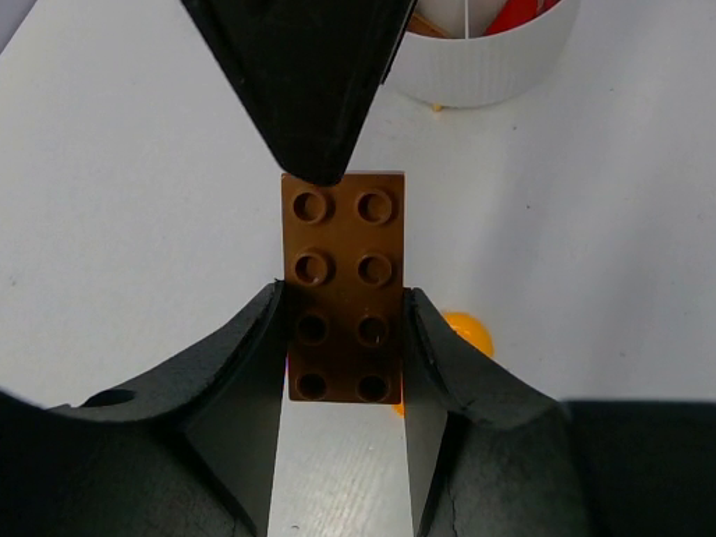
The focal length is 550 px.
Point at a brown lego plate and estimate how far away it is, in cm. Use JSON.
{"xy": [343, 229], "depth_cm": 13.7}
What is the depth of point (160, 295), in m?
0.386
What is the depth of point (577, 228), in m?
0.351
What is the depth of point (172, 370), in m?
0.088
